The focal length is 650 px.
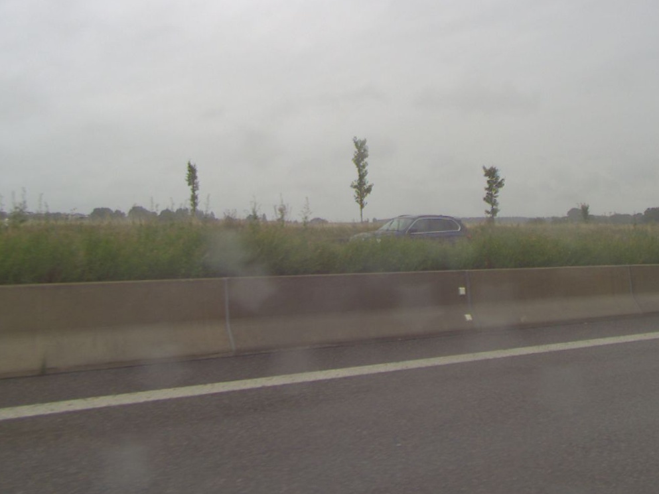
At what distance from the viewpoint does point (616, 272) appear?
1064cm

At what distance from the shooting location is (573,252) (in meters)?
10.8

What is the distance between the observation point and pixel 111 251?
22.8ft

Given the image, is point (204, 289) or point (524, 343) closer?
point (204, 289)

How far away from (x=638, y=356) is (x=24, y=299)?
624 cm

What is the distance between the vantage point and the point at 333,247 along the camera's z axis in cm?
864

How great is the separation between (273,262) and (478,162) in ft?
121

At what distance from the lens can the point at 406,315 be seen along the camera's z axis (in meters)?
8.36

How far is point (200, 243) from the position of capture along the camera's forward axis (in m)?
7.55

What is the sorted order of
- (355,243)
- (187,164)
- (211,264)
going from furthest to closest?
(187,164)
(355,243)
(211,264)

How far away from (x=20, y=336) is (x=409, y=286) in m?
4.60

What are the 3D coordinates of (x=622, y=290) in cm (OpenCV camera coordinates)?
(474, 67, 1066)

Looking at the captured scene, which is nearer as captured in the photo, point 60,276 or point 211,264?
point 60,276

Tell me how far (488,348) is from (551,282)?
2934mm

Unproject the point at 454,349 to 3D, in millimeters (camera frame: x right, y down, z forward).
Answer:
(1378, 1090, 7302)

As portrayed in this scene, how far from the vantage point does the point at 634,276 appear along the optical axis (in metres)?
10.9

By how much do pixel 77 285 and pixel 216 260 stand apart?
5.22 feet

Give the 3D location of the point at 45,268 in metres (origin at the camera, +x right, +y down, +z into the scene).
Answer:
(-2.84, 0.20, 6.54)

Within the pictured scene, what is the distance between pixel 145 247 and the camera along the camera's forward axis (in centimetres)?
720

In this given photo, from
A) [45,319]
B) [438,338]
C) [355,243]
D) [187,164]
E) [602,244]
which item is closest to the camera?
[45,319]

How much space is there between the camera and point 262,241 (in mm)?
7811

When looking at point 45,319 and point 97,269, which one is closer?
point 45,319

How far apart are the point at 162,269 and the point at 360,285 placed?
245 centimetres
